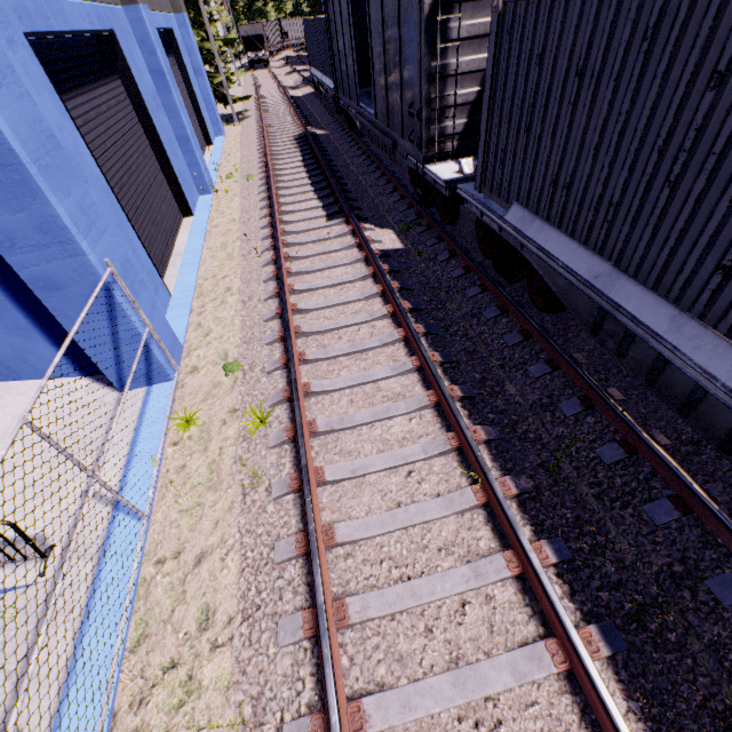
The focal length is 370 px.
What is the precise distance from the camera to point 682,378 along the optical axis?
12.4 ft

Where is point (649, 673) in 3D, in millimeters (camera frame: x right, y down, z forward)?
(2409, 2614, 3115)

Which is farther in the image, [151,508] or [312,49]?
[312,49]

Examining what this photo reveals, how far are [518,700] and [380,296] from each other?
621 centimetres

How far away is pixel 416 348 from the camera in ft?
19.8

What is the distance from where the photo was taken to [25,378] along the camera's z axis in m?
6.30

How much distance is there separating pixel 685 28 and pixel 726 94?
722 mm

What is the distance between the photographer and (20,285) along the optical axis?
5305 mm

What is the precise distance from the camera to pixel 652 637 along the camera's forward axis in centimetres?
331

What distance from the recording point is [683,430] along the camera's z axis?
4.63m

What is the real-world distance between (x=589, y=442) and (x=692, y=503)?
1.12m

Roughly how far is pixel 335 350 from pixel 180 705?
15.3ft

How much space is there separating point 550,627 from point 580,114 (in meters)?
5.56

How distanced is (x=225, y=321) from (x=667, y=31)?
24.3 feet

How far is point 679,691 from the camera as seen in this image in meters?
3.03

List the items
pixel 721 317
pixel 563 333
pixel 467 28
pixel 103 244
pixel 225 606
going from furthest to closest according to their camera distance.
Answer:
pixel 467 28 → pixel 563 333 → pixel 103 244 → pixel 225 606 → pixel 721 317

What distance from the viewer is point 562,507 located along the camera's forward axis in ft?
13.8

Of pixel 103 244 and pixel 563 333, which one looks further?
pixel 563 333

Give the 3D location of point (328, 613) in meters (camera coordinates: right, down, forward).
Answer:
(-0.36, 2.38, 3.52)

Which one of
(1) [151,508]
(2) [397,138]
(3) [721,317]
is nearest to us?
(3) [721,317]

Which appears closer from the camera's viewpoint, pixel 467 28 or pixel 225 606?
pixel 225 606

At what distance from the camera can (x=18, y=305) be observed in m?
5.49

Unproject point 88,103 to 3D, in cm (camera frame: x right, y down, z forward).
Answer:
(-568, -538, 750)
